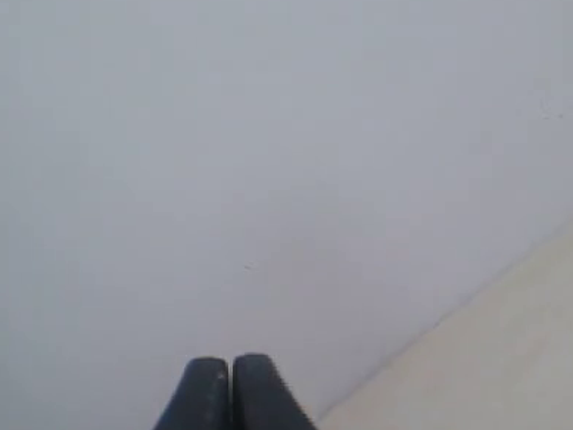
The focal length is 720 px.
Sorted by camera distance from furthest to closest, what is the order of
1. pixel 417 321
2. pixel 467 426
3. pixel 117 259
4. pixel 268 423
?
1. pixel 417 321
2. pixel 117 259
3. pixel 467 426
4. pixel 268 423

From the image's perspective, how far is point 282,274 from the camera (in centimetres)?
70.3

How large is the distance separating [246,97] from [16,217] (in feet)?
0.787

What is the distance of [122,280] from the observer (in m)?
0.692

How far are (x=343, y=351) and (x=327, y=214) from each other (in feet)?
0.493

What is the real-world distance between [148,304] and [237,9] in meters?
0.297

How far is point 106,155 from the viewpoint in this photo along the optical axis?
63.4cm

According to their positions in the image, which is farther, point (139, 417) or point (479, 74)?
point (139, 417)

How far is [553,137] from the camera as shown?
0.662m

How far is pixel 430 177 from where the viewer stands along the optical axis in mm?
671

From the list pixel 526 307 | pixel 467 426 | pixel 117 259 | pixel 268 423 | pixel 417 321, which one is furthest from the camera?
pixel 417 321

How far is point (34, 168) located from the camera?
0.634 m

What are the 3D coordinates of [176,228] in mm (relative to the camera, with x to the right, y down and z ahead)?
(-103, 13, 673)

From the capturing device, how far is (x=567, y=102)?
25.58 inches

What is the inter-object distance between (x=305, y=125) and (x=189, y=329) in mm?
239

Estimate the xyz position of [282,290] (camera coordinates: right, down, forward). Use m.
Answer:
(-0.005, 0.074, 0.710)

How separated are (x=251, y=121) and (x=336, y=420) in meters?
0.310

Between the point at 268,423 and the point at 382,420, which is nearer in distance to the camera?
the point at 268,423

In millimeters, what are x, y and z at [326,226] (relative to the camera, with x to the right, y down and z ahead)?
(37, 10, 685)

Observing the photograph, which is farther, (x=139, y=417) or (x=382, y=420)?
(x=139, y=417)

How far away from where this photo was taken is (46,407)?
75.0cm

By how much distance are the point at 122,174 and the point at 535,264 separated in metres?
0.375

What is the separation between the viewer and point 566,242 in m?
0.660
